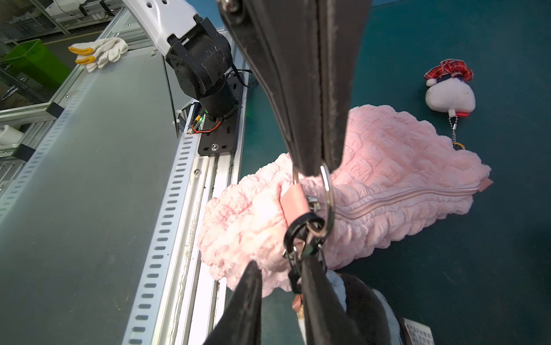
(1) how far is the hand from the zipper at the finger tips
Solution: 10.7 cm
